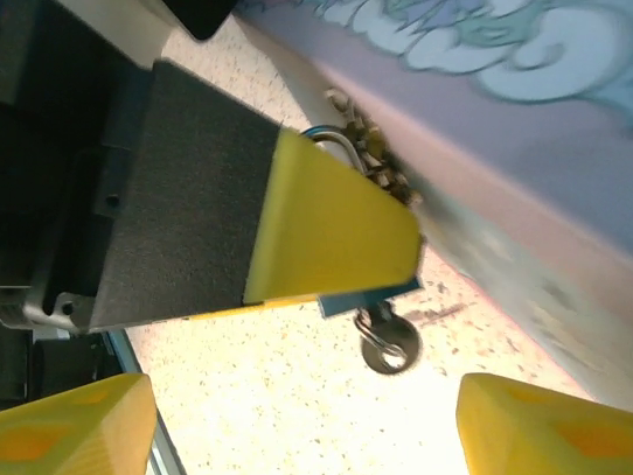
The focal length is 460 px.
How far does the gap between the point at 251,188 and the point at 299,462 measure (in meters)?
0.236

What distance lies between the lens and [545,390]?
0.082m

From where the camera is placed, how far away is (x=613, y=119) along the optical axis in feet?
0.179

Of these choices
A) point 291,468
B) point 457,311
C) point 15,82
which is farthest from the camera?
point 291,468

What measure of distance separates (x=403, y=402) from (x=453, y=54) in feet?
0.629

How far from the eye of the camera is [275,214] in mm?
86

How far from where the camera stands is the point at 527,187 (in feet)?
0.192

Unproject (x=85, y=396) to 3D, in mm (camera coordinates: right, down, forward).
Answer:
(-41, 28, 80)

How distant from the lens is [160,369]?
0.407 metres

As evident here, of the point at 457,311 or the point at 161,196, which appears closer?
the point at 161,196

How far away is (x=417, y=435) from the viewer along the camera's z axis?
221mm

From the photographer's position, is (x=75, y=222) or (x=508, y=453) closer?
(x=508, y=453)

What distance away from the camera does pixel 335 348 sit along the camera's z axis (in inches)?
10.37

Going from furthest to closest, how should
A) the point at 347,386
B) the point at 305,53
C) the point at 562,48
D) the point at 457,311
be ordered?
the point at 347,386
the point at 457,311
the point at 305,53
the point at 562,48

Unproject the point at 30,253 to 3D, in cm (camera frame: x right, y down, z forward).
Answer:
(-6.7, 0.4, 10.5)

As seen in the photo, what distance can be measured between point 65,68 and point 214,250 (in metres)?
0.051

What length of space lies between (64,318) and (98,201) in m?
0.027

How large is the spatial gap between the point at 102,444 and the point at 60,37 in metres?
0.079

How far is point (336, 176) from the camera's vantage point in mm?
92

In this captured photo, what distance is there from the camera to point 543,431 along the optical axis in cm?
6.9

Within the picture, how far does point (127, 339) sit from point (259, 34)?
41.1 cm

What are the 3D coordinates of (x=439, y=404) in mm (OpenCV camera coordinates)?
(57, 77, 215)
